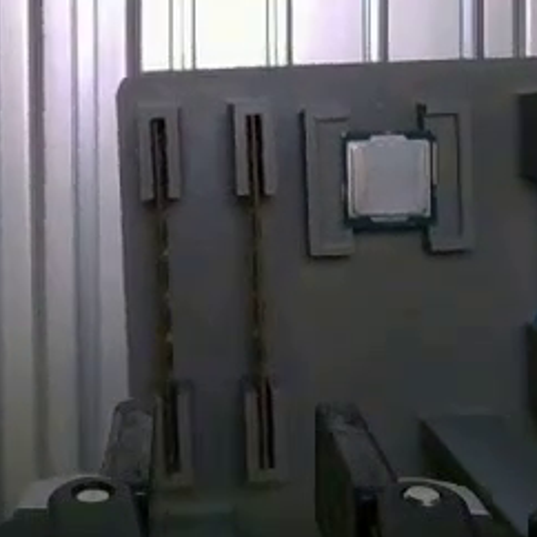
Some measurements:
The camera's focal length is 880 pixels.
[request] The square processor near column 387, row 165 width? No need to be exact.
[reply] 3 centimeters
